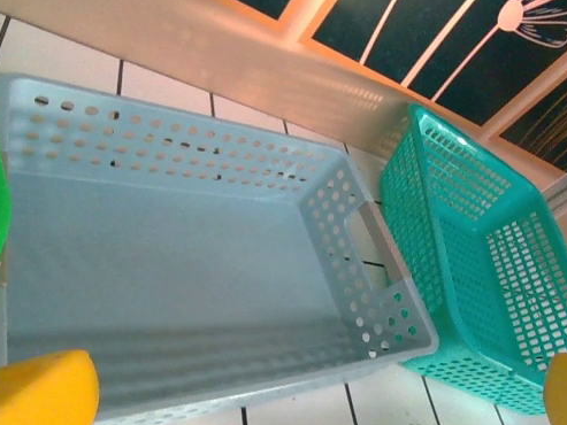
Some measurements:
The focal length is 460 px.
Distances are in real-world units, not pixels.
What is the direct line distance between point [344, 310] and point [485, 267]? About 30.5 centimetres.
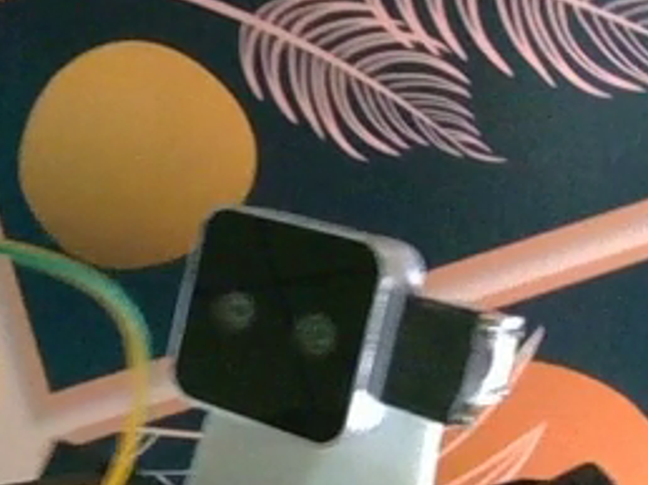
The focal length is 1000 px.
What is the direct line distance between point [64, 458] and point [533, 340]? About 35.8 centimetres.
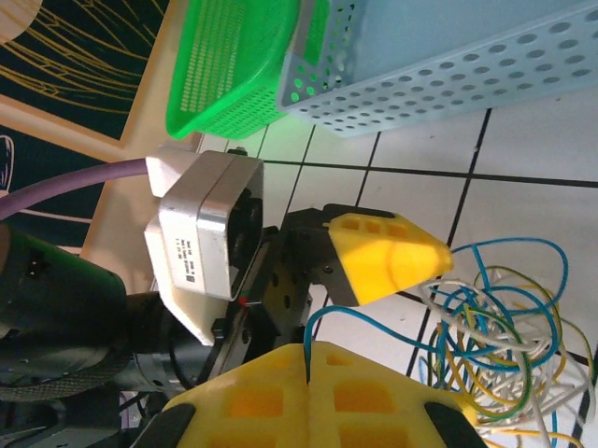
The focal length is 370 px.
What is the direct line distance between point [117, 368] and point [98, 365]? About 1.1 centimetres.
